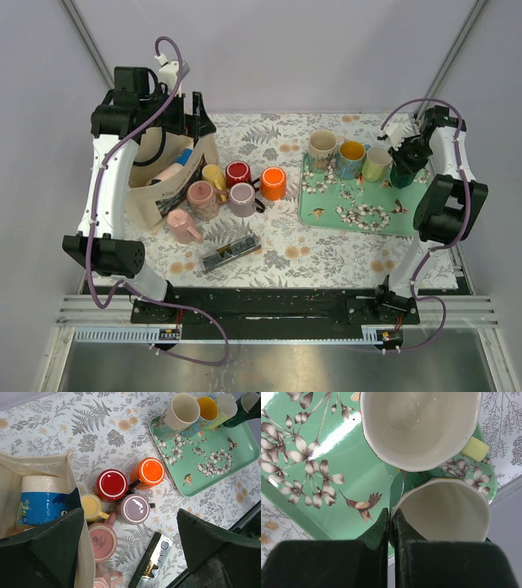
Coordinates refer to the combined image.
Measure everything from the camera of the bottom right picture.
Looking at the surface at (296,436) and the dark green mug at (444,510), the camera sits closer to the dark green mug at (444,510).
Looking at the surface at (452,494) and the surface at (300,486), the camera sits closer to the surface at (452,494).
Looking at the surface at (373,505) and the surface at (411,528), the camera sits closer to the surface at (411,528).
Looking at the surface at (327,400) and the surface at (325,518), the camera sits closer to the surface at (327,400).
